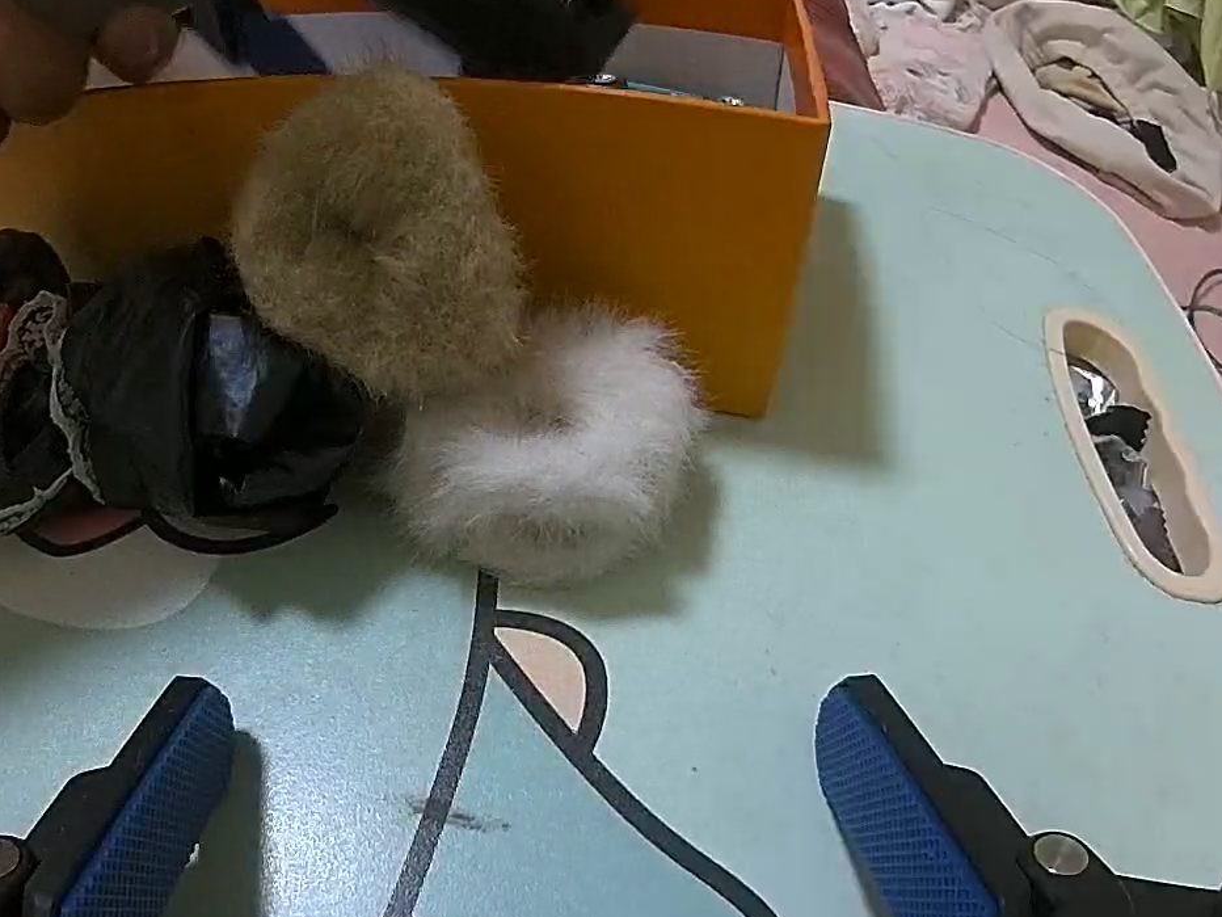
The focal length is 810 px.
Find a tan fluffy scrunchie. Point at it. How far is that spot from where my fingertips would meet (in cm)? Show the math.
Where the fingertips would meet: pixel (524, 696), depth: about 12.9 cm
Tan fluffy scrunchie: pixel (380, 249), depth: about 11.0 cm
Forward = object depth - fingertip depth = 11.0 - 12.9 = -1.9 cm
Right of the fingertips: about -2.0 cm
Down from the fingertips: about -6.8 cm
Straight-line distance = sqrt(forward^2 + right^2 + down^2) = sqrt((-1.9)^2 + (-2.0)^2 + (-6.8)^2) = 7.3 cm
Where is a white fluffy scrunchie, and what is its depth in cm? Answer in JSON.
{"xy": [551, 459], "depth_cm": 12.5}
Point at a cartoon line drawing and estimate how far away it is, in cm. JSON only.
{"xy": [546, 883], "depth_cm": 10.3}
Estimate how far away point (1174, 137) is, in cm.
54.5
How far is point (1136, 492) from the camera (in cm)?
15.3
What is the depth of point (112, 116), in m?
0.14
